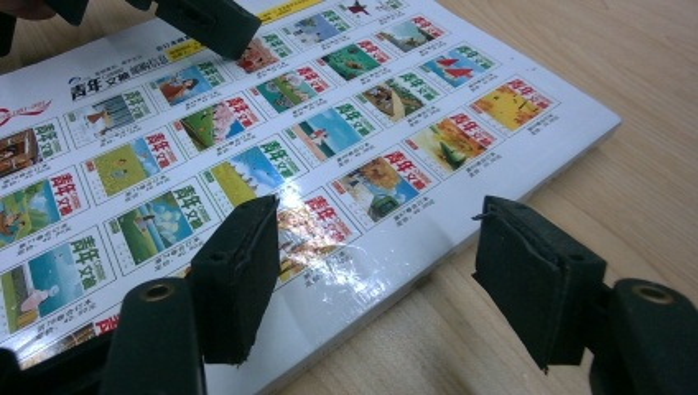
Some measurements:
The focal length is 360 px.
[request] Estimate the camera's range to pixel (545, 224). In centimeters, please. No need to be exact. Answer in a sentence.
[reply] Its depth is about 8 cm.
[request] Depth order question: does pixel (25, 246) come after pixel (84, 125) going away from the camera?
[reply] No.
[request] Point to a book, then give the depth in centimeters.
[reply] (249, 134), 15 cm
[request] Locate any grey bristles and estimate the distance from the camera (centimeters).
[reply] I don't see any grey bristles in this image.
